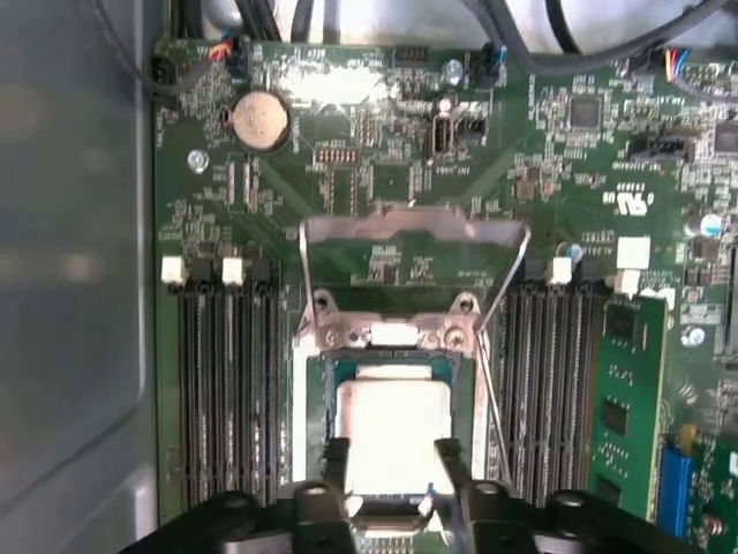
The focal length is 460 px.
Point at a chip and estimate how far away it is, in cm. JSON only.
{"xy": [582, 109], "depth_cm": 17.5}
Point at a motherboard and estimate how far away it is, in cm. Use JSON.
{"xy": [608, 337], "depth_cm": 16.9}
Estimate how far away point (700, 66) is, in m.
0.176
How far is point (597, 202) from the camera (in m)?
0.178
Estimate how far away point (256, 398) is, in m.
0.177
